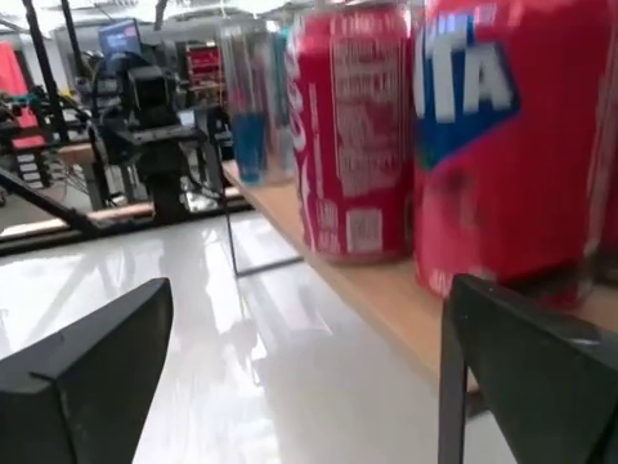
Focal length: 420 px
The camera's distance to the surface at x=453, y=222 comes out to 0.167 m.
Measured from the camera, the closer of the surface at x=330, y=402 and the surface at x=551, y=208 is the surface at x=551, y=208.
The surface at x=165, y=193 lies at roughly 0.739 m from the camera.
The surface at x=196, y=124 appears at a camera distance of 0.566 m.
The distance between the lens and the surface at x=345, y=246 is 0.225 m.
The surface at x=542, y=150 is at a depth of 0.147 m.
